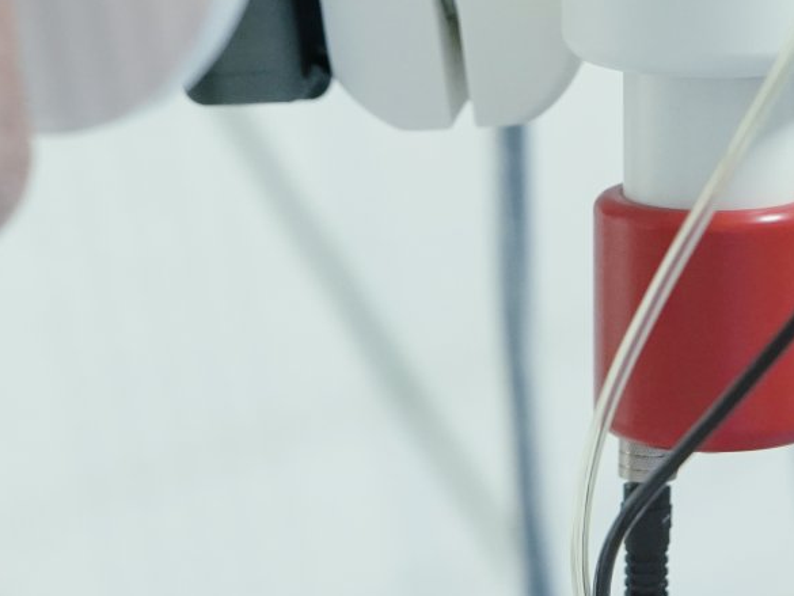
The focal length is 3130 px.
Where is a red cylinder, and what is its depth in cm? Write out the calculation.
Position in the image: (718, 319)
Edges: (676, 209), (766, 448)
Apparent size = sqrt((766 - 676)^2 + (448 - 209)^2) = 255 px
Actual size: about 4.6 cm
Distance from the camera = focal length * actual size / apparent size = 3130 * 4.6 / 255 = 56.5 cm
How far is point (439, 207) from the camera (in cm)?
74.3
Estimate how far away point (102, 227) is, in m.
0.670
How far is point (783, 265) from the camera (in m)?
0.562
